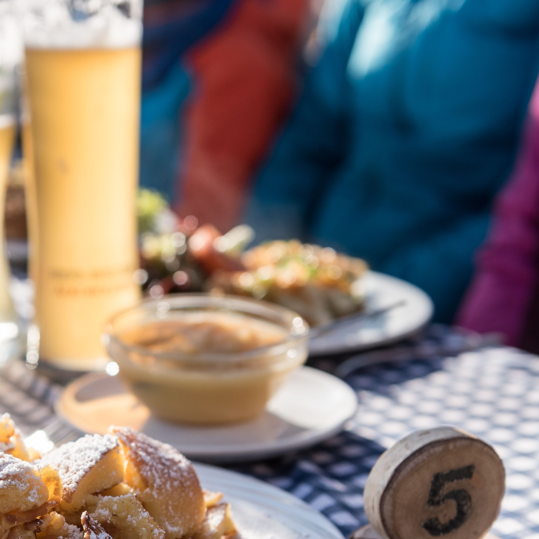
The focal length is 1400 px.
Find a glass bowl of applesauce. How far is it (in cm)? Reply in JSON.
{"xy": [205, 356], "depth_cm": 76.7}
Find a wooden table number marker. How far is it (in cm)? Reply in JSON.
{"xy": [435, 520], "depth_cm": 64.3}
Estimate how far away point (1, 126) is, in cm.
91.4
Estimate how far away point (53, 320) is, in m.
0.929
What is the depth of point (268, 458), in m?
0.788
